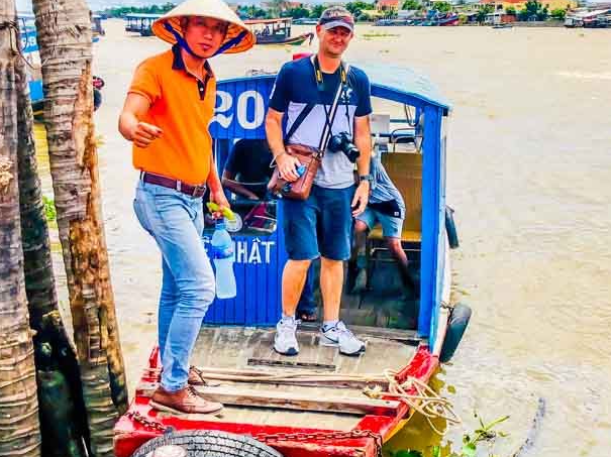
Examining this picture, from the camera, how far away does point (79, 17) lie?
158 inches

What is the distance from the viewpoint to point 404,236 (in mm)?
7989

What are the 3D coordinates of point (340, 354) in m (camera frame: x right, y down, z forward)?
(0.24, 0.84, 5.59)

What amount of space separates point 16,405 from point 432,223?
297 cm

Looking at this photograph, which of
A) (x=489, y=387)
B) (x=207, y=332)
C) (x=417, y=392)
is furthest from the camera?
(x=489, y=387)

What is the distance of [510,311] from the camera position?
9.03 meters

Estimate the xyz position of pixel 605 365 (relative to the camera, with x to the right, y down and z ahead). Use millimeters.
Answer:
(2785, 1272, 7702)

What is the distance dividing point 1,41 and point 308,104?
1999 mm

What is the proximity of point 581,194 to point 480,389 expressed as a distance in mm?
8510

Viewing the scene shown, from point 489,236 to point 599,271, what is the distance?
6.14 feet

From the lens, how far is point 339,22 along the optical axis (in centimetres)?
481

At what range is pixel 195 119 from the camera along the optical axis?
4.24 m

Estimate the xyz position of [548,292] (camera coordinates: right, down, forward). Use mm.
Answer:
(2837, 738, 9635)

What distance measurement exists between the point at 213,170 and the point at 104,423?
1.49 metres

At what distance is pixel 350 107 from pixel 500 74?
125 ft

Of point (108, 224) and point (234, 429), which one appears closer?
point (234, 429)

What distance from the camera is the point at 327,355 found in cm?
558

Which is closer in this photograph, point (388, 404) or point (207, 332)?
point (388, 404)

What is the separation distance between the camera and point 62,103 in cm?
404

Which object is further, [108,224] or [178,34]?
[108,224]

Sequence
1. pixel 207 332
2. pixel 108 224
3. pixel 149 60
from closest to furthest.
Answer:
pixel 149 60, pixel 207 332, pixel 108 224

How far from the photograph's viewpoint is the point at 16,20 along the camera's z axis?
3.85 m

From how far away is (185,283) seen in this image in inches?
170
